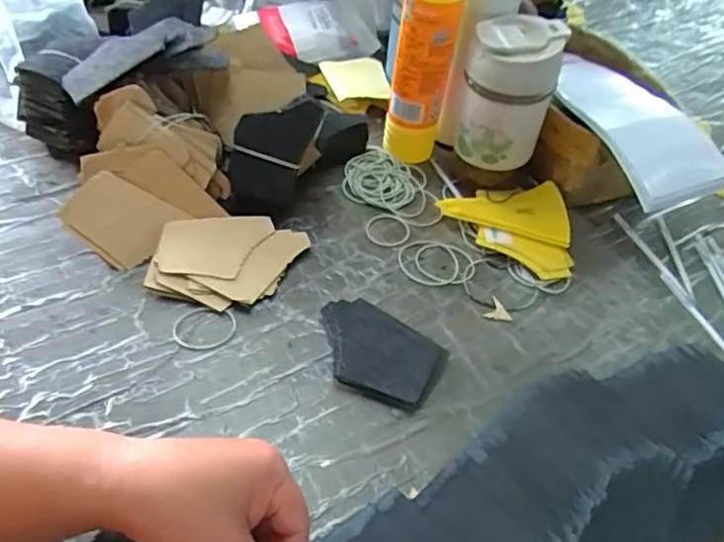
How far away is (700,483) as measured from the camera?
0.356 m

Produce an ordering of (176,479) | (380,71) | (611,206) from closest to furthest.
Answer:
(176,479) → (611,206) → (380,71)

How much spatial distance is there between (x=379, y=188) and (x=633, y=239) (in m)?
0.252

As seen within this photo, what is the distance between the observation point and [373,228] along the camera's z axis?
0.555 metres

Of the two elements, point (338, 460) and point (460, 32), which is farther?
point (460, 32)

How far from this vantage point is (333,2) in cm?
75.1

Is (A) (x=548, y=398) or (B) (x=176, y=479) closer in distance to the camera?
(B) (x=176, y=479)

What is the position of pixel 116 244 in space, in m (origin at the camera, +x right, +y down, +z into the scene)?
(-0.208, -0.022, 0.495)

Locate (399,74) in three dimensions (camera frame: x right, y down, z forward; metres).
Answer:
(0.035, -0.186, 0.555)

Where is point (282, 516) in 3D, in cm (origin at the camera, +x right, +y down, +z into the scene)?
(-4.4, 13.5, 32.3)

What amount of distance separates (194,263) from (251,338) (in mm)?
80

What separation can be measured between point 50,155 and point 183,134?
166 mm

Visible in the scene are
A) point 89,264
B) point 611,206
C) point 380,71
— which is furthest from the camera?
point 380,71

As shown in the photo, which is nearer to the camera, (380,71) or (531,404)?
(531,404)

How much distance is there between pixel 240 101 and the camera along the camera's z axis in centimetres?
57.9

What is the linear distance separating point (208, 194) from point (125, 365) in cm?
16.3

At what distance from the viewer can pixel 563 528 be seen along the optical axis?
341 mm

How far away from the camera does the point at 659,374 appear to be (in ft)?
1.344

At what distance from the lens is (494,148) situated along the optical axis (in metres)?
0.549

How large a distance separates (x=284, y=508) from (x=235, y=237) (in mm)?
252

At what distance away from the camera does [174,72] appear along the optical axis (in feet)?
1.726

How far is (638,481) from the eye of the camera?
0.348 m

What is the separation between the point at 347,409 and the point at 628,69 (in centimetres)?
47.3
